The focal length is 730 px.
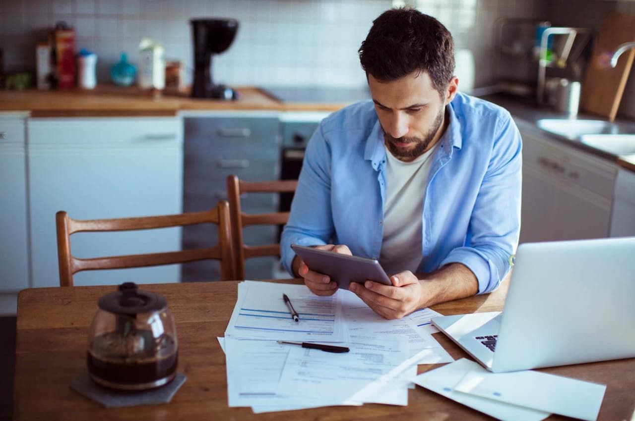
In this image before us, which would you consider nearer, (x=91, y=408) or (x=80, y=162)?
(x=91, y=408)

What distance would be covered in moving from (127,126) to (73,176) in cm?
31

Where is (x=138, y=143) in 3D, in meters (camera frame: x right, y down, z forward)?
(-0.77, -0.29, 3.15)

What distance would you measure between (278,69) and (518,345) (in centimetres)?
288

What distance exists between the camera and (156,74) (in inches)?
137

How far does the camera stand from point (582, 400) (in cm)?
120

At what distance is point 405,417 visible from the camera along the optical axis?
44.8 inches

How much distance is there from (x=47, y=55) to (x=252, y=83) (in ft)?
3.39

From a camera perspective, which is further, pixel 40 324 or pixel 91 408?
pixel 40 324

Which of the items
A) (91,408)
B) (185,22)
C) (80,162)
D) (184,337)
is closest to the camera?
(91,408)

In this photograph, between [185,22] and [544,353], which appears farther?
[185,22]

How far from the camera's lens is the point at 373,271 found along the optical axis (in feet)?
4.55

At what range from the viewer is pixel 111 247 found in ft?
10.5

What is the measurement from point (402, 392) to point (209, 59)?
2494 mm

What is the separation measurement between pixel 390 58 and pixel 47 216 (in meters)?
2.04

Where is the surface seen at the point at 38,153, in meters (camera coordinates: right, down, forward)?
(-1.16, -0.24, 3.04)

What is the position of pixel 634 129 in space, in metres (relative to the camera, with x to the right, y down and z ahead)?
(1.42, -0.36, 3.26)

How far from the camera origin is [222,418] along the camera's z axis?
110 centimetres

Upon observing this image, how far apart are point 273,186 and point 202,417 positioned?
46.4 inches

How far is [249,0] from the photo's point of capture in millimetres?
3762

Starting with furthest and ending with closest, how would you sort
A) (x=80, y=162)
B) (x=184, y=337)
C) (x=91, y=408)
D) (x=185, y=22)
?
(x=185, y=22) → (x=80, y=162) → (x=184, y=337) → (x=91, y=408)

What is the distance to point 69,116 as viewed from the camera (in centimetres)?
307

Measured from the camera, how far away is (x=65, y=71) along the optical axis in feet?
11.3
